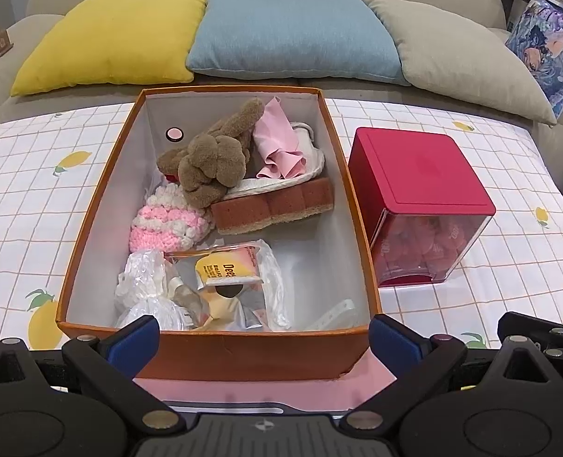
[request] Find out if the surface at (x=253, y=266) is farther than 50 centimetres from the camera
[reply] no
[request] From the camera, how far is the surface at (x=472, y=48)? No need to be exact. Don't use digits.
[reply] sixty-six centimetres
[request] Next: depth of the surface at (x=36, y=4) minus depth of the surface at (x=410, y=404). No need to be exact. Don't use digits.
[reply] eighty-seven centimetres
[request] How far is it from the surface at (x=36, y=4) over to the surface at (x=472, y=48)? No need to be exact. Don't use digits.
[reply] one hundred fifty-six centimetres
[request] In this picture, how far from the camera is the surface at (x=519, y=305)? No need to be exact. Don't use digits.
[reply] thirty-four centimetres
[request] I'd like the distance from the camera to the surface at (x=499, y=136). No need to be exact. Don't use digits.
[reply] sixty-one centimetres
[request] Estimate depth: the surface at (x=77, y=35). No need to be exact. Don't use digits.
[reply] fifty-nine centimetres
